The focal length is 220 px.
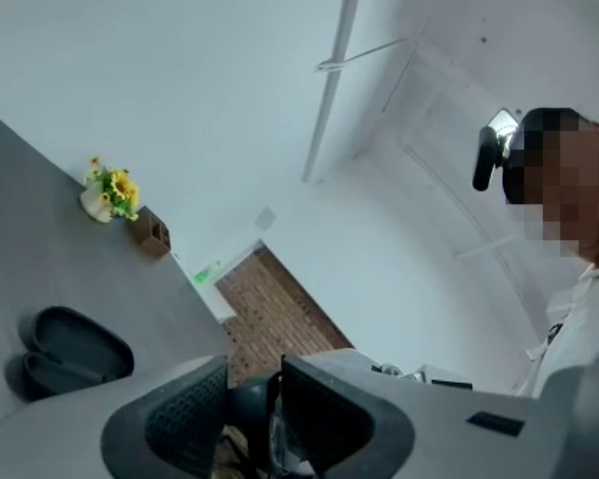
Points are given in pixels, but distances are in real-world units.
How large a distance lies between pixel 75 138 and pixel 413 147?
8.876 feet

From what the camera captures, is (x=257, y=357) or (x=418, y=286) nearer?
(x=257, y=357)

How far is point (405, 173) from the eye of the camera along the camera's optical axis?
2429 millimetres

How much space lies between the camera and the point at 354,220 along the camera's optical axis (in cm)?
240.8

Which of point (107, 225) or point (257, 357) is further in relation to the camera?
point (257, 357)

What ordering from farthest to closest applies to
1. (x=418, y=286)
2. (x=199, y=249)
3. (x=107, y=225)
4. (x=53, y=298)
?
(x=418, y=286)
(x=199, y=249)
(x=107, y=225)
(x=53, y=298)

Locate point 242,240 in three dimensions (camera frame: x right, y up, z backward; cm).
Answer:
(-56.4, -1.1, -212.5)

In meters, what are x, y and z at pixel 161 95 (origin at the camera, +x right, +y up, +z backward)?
(-0.429, 0.497, -0.563)

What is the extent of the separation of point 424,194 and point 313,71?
1941mm

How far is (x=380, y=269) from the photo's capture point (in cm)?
228.0

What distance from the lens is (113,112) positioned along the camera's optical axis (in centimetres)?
46.8

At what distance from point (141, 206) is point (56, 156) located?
1.525ft

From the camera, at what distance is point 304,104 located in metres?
1.24

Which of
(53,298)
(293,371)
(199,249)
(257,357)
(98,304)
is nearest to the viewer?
(293,371)

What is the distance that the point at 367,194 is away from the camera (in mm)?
2540

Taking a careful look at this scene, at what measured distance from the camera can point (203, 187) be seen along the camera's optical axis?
1.13 m

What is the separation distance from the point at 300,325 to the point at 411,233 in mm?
1606

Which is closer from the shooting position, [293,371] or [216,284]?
[293,371]

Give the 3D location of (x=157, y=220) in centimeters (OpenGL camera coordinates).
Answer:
(-66.3, 9.9, -88.9)

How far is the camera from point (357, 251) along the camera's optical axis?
2.30 meters

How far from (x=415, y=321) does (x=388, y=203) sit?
1.33 metres

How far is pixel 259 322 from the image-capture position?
2116mm

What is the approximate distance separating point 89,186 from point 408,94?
2.52m
